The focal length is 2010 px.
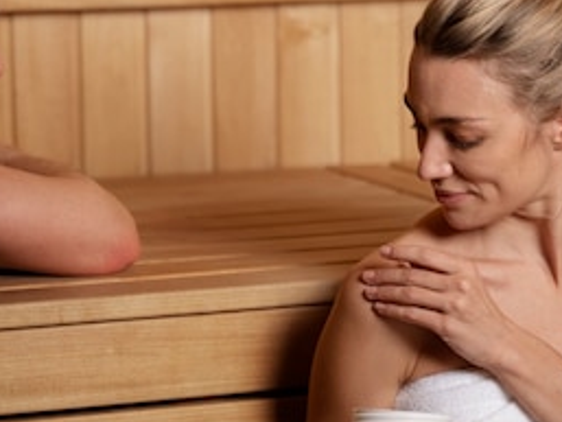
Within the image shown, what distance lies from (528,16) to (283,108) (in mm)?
1366

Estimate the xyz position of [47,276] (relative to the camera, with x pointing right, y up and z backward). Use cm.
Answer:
(-26, -7, -227)

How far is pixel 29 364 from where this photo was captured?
6.96ft

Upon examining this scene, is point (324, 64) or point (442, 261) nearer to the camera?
point (442, 261)

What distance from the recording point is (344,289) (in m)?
2.00

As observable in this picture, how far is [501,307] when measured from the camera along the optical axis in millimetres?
2002

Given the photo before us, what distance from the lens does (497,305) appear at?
2000mm

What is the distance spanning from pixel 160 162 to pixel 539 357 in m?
1.37

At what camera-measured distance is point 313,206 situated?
9.26 feet

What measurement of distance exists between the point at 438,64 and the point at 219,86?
132 cm

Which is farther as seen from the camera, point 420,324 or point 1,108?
point 1,108

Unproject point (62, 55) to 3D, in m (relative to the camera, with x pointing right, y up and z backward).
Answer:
(-0.34, 0.24, -3.11)

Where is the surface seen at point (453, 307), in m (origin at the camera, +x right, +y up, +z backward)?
(0.16, -0.09, -1.90)

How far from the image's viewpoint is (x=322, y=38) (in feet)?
10.7

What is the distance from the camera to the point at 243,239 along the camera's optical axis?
2.53m

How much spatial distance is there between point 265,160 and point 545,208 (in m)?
1.26

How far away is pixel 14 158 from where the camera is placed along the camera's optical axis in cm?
243

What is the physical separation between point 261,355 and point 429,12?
48 centimetres

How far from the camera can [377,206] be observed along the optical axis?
2811mm

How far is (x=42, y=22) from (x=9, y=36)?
55 mm
